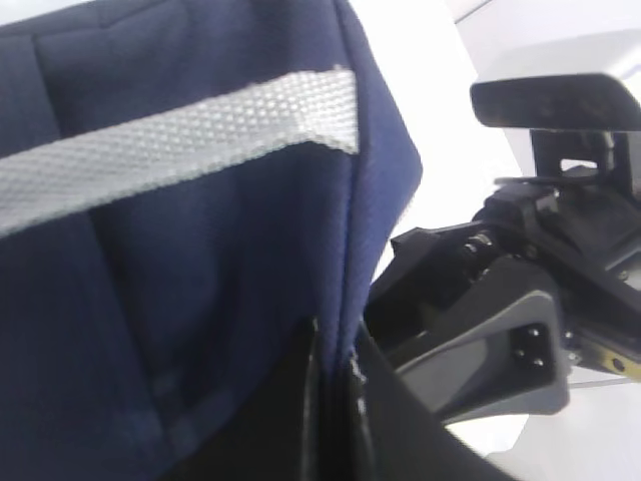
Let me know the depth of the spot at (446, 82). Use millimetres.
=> 778 millimetres or so.
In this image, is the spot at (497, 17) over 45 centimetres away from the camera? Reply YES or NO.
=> YES
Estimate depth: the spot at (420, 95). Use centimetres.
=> Its depth is about 69.2 centimetres.
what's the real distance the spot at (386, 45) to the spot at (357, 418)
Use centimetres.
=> It comes to 65.5 centimetres.
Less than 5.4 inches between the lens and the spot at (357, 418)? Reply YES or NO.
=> YES
